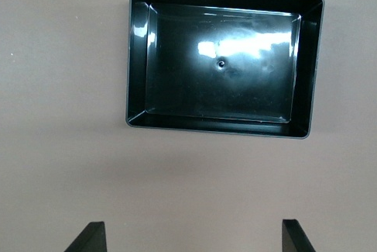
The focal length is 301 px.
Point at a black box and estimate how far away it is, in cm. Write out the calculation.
Position in the image: (138, 58)
Opposite edges: (129, 54), (316, 67)
Size in the image = √((316 - 129)² + (67 - 54)²) = 187 px
True size ≈ 33.1 cm
Distance = focal length × true size / size in the image = 301 × 33.1 / 187 = 53.3 cm
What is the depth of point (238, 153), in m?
0.625
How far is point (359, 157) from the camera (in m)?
0.621
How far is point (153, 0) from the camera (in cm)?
55.9
